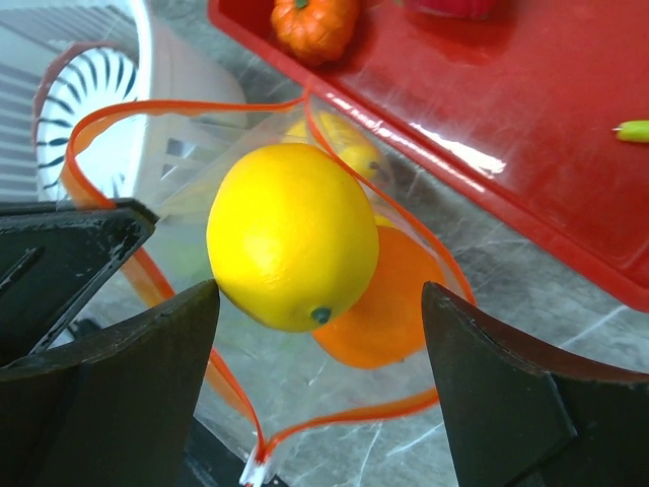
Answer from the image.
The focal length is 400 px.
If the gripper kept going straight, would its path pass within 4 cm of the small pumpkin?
Yes.
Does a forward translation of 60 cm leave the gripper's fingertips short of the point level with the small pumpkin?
No.
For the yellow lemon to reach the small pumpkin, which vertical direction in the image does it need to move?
up
